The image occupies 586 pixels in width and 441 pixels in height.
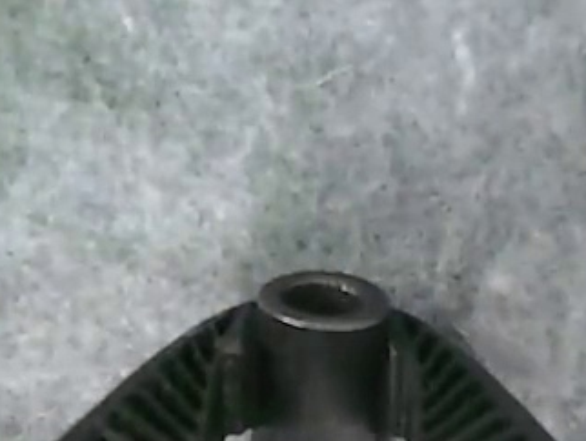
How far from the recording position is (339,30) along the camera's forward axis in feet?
0.37

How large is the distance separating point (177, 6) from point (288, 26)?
1.5 centimetres

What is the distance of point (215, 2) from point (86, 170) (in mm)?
30

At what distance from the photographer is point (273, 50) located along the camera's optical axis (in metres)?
0.12

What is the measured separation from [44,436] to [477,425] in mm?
70

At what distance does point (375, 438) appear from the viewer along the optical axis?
0.12 metres

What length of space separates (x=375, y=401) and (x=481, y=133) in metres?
0.04

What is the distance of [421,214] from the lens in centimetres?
12.0

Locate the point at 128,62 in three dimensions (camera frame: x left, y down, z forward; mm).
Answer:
(23, -22, 117)

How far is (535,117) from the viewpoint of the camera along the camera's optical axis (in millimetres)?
115

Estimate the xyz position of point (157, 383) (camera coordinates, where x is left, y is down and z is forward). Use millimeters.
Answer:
(17, 20, 105)

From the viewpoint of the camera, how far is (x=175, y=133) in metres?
0.12

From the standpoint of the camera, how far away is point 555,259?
0.12 meters

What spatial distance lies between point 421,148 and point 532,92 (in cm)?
1.8

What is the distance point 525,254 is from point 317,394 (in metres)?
0.04

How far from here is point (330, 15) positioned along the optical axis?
0.373 ft

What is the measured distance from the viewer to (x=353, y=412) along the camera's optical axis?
0.368 feet

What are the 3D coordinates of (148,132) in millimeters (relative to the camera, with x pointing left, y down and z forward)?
(21, -13, 120)
